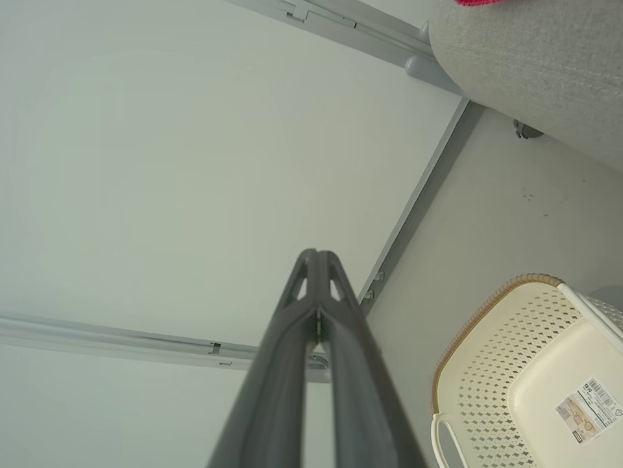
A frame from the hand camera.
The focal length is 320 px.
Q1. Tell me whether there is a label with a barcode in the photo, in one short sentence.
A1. Yes, there is a label with a barcode.

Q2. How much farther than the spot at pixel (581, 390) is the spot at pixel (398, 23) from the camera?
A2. About 19.3 centimetres

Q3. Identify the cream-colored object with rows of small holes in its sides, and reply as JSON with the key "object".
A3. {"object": "basket"}

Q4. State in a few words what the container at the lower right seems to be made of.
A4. Molded plastic

